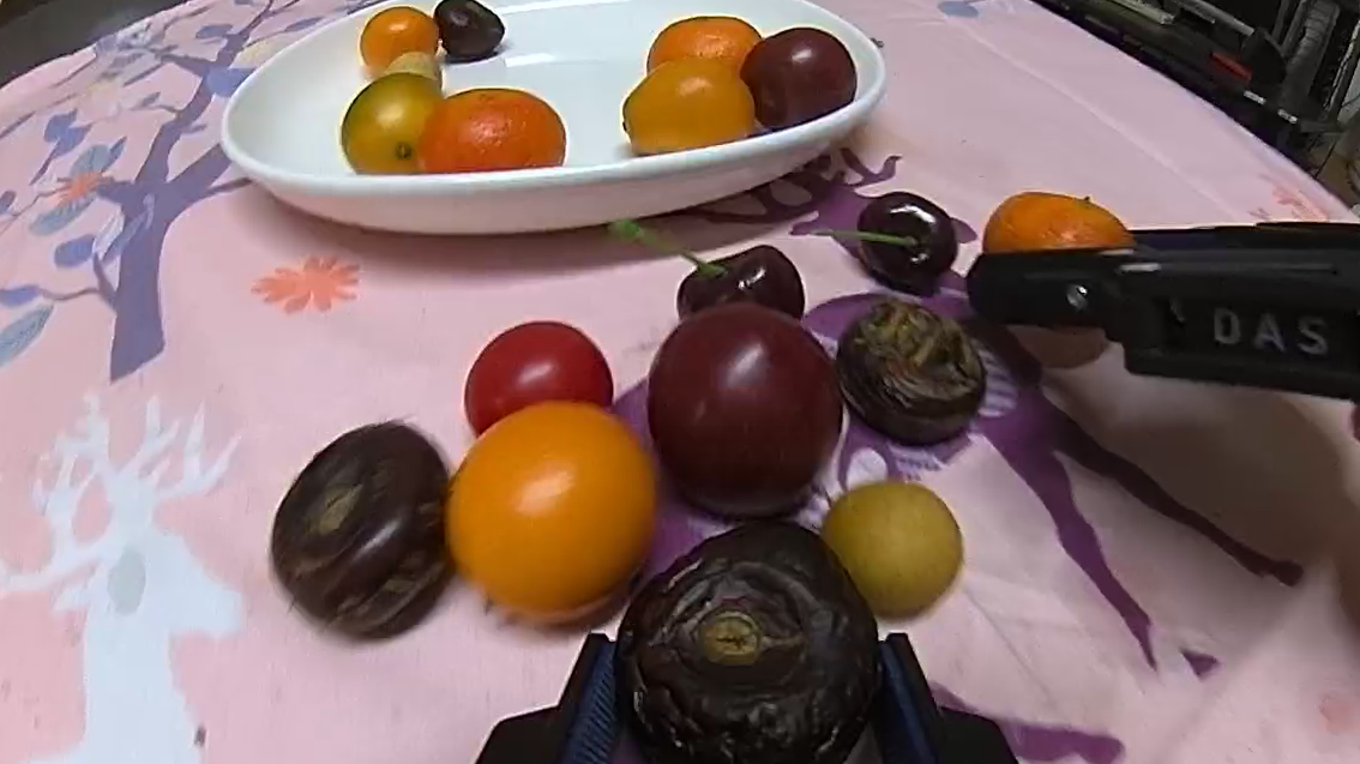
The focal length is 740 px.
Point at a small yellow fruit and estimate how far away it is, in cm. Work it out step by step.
Location: (894, 543)
Edges: (860, 484), (938, 601)
Size in the image = sqrt((938 - 860)**2 + (601 - 484)**2) = 141 px
True size ~ 2.6 cm
Depth = focal length * true size / size in the image = 740 * 2.6 / 141 = 13.6 cm
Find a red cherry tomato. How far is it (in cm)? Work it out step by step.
Location: (540, 374)
Edges: (464, 386), (605, 357)
Size in the image = sqrt((605 - 464)**2 + (386 - 357)**2) = 144 px
True size ~ 3.0 cm
Depth = focal length * true size / size in the image = 740 * 3.0 / 144 = 15.4 cm
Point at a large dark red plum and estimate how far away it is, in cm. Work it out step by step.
Location: (741, 403)
Edges: (647, 411), (843, 411)
Size in the image = 843 - 647 = 196 px
True size ~ 3.8 cm
Depth = focal length * true size / size in the image = 740 * 3.8 / 196 = 14.3 cm
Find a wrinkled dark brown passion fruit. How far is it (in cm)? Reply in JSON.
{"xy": [747, 680], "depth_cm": 10.4}
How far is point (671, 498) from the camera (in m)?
0.154
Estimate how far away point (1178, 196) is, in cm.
27.2
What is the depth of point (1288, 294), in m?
0.088
